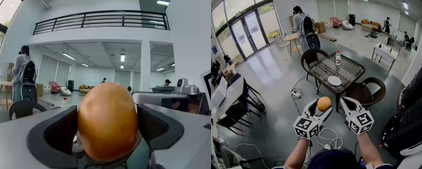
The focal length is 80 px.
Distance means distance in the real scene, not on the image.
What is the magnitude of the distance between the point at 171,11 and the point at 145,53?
159.2 cm

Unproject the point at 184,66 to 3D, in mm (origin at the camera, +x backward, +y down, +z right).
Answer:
(-1463, -304, 1812)

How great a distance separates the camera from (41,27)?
274.5 cm

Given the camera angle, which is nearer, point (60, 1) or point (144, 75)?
point (144, 75)

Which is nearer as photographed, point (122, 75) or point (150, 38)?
point (150, 38)

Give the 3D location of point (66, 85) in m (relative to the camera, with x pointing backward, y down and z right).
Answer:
(-6.657, 0.196, -3.217)

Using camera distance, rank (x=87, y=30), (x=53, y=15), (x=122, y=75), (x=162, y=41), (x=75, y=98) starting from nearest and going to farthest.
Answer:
1. (x=162, y=41)
2. (x=87, y=30)
3. (x=53, y=15)
4. (x=75, y=98)
5. (x=122, y=75)

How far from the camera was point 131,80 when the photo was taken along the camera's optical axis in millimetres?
6656

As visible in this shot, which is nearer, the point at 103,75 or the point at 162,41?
the point at 162,41

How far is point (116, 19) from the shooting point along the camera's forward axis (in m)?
2.177

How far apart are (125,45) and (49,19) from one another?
11.913 feet

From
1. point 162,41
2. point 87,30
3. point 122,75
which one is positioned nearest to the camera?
point 162,41

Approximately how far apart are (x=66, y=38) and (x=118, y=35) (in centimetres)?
172.0

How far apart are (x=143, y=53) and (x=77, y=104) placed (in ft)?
11.619

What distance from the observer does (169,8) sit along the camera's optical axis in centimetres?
150.5

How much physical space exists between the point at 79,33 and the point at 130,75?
211.04 inches

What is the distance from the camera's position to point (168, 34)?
5.842ft

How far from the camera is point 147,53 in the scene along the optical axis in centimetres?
195.8

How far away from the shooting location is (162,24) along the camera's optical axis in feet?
6.551

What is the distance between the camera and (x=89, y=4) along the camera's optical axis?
7.845 ft

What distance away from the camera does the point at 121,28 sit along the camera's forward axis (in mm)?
2011

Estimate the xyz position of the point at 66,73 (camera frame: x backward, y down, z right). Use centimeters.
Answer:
(-644.2, -83.9, -318.9)

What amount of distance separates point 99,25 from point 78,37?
84.3cm
